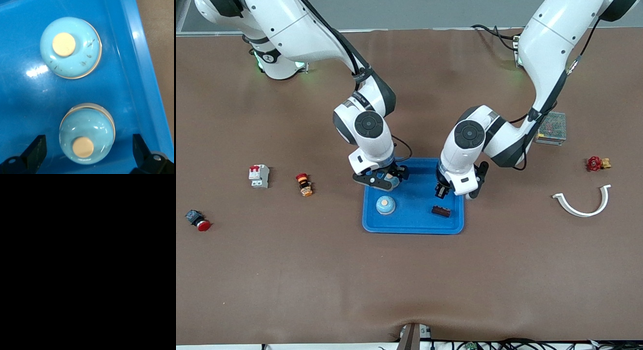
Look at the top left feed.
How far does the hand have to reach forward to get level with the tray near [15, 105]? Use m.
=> 0.020 meters
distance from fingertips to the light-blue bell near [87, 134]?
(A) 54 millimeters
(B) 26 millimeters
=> B
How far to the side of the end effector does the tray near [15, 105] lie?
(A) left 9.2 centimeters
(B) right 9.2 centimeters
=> A
